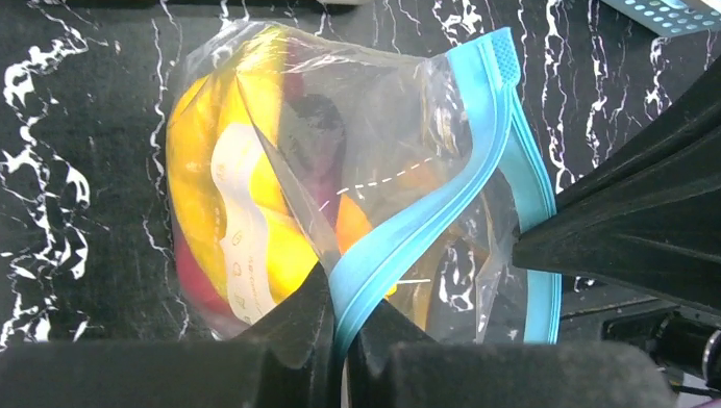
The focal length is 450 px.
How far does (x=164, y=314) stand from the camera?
33.3cm

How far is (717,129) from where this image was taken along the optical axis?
0.407 ft

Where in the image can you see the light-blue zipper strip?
(439, 196)

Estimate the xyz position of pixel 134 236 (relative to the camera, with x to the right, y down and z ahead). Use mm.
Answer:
(-165, 24, 323)

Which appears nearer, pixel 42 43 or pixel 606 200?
pixel 606 200

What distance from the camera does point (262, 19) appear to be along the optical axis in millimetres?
347

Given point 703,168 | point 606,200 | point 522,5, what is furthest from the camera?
point 522,5

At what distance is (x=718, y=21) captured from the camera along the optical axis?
17.52 inches

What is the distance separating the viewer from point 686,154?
0.417 ft

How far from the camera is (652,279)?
0.16 metres

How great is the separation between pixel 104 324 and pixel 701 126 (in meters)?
0.36

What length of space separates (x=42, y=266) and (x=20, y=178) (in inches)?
2.44

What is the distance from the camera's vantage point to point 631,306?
52.3 cm

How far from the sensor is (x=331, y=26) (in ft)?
1.21

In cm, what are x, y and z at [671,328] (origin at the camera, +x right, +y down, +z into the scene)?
(35.6, 14.3, 51.9)

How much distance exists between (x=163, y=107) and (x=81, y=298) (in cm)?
14.9

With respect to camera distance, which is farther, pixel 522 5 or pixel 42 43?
pixel 522 5
